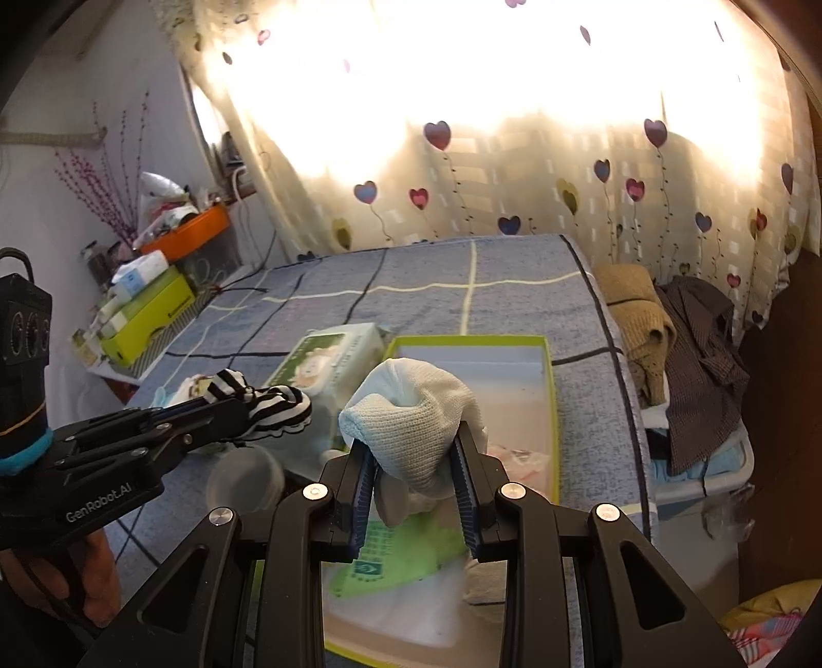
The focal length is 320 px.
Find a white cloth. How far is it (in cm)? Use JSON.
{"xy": [406, 411], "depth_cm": 10.9}
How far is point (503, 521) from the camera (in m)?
0.070
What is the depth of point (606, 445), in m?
0.203
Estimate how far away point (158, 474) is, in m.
0.088
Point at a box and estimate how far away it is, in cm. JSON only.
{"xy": [169, 295], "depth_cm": 63.0}
